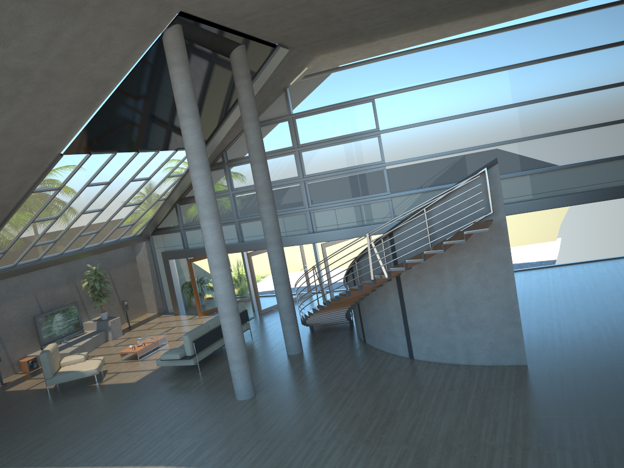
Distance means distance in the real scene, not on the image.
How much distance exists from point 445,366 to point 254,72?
8142mm

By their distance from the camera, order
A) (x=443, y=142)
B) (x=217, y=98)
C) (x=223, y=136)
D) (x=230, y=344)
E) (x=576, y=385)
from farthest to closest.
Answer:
1. (x=223, y=136)
2. (x=443, y=142)
3. (x=217, y=98)
4. (x=230, y=344)
5. (x=576, y=385)

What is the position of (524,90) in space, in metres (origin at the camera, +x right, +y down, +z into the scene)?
(5.46, -3.68, 13.85)

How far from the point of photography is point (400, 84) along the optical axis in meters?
14.5

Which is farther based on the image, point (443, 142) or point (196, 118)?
point (443, 142)

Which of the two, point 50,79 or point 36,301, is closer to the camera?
point 50,79

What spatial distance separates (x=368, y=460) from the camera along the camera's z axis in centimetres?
728

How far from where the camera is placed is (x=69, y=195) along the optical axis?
12656mm

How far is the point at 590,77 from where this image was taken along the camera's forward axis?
13.5 m

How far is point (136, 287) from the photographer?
19.8 metres

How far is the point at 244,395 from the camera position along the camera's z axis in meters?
10.2

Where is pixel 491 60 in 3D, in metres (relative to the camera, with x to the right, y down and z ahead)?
(4.63, -4.49, 13.94)

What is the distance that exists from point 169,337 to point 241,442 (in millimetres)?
8154

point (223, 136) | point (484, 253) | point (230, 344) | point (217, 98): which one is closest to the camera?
point (484, 253)

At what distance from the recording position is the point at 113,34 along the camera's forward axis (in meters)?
8.75

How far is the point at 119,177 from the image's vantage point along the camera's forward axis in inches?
532

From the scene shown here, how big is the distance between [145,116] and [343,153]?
5778mm

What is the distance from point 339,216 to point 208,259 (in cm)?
634

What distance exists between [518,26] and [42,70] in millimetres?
11064

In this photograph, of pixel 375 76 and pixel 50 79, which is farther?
pixel 375 76

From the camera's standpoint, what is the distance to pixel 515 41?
13758 mm

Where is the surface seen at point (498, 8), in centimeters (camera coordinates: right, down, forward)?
(457, -555, 1327)

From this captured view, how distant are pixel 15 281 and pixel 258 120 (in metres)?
8.97
